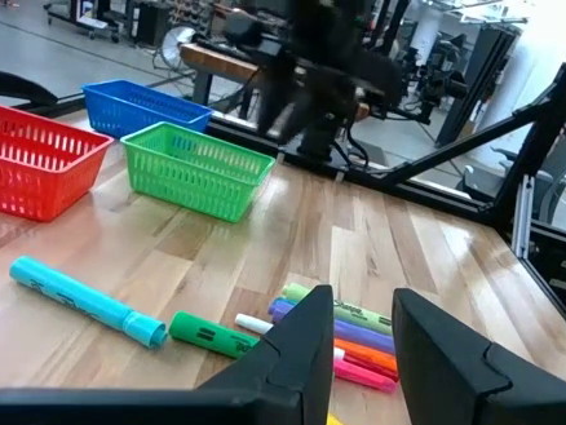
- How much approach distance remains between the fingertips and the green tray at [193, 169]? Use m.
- 0.352 meters
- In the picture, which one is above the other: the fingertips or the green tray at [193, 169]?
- the green tray at [193, 169]
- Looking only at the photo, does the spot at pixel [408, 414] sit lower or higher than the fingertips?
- lower
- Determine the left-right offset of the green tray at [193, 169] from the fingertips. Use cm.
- 16.2 centimeters left
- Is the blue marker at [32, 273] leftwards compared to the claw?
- yes
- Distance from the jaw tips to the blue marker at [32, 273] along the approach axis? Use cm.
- 17.5 centimeters
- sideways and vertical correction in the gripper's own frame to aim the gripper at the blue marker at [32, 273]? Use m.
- 0.227 meters left, then 0.071 meters down
